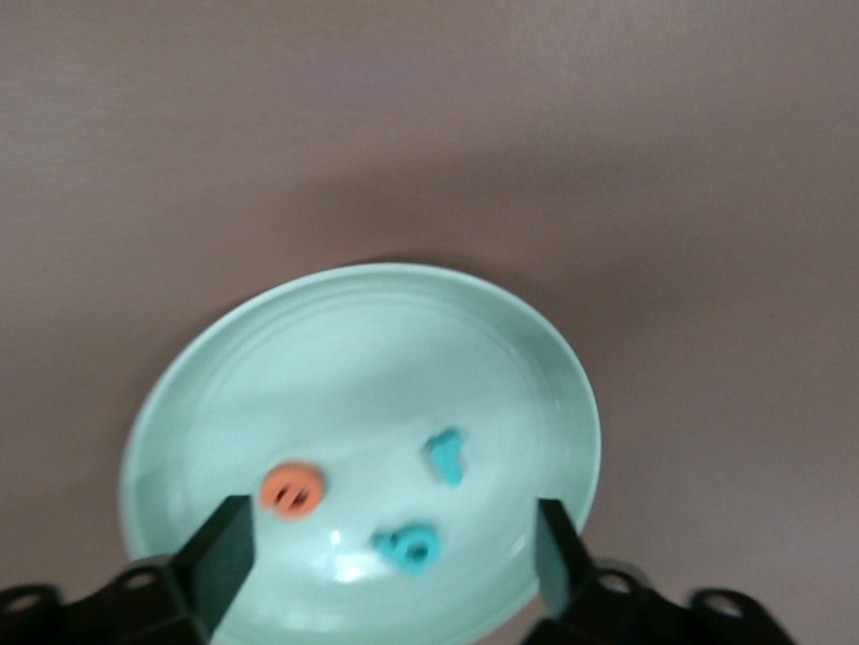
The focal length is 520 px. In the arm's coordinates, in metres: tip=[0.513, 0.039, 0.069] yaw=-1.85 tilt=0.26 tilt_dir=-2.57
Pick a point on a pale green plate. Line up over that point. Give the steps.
Pale green plate: pixel (341, 368)
Where the gripper would land: (375, 416)
Offset right in the picture ≈ -0.013 m
Offset up in the picture ≈ 0.023 m
Picture right, in the arm's axes = (cos(yaw), sin(yaw)) = (cos(-1.85), sin(-1.85)) = (-0.276, -0.961)
Picture up, in the arm's axes = (-sin(yaw), cos(yaw)) = (0.961, -0.276)
Move = offset right · picture right + offset up · picture up = -0.013 · (-0.276, -0.961) + 0.023 · (0.961, -0.276) = (0.026, 0.006) m
Goal = tip + move = (0.513, 0.039) + (0.026, 0.006) = (0.539, 0.045) m
Length of the move = √(0.026² + 0.006²) = 0.027 m
Lined up already (within 0.02 m)? 0.027 ≥ 0.02, so no
